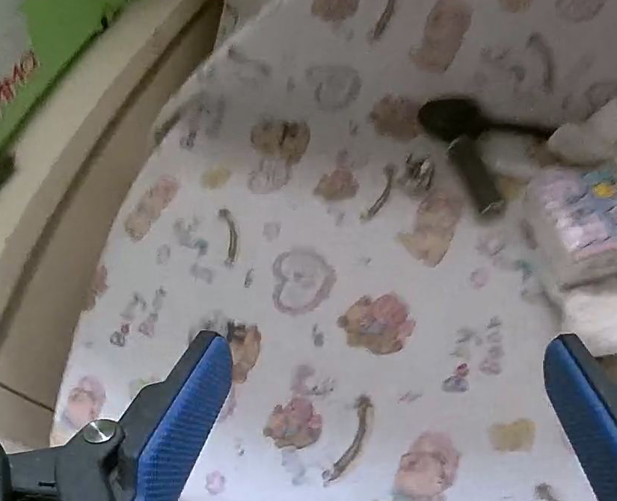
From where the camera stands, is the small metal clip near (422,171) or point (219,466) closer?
point (219,466)
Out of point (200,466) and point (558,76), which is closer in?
point (200,466)
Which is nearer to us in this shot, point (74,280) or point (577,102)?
point (577,102)
